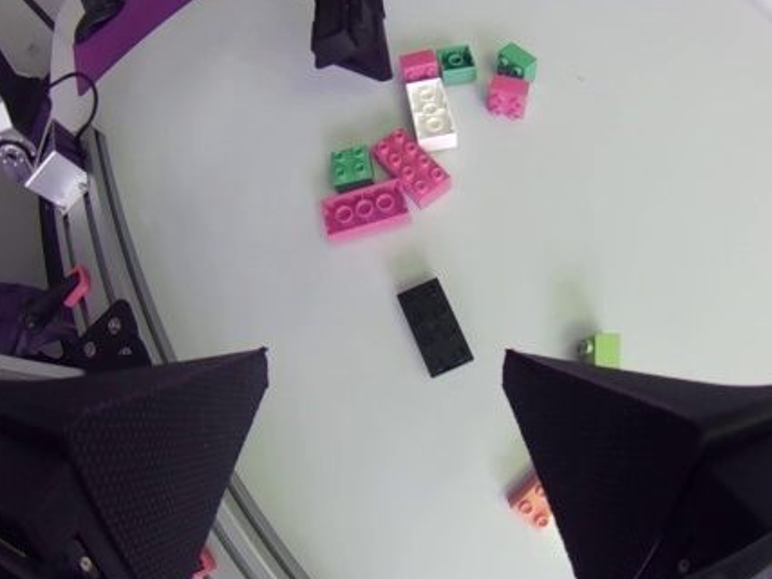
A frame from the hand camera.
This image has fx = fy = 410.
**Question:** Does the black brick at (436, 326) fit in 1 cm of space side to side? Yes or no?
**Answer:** no

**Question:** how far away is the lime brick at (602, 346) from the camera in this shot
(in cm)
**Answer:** 23.9

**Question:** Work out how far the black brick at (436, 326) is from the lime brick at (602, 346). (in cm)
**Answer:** 11.4

